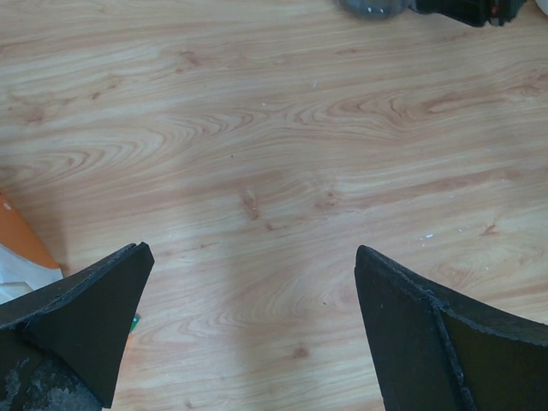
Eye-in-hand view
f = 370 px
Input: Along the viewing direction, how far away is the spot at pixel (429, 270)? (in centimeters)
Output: 43.2 centimeters
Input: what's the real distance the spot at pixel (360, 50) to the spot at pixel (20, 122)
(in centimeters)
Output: 39.4 centimeters
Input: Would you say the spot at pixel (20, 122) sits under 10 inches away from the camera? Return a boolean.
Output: false
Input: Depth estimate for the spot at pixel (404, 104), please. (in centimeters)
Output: 44.6 centimeters
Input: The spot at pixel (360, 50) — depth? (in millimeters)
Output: 444 millimeters
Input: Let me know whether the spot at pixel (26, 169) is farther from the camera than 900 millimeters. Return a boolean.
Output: false
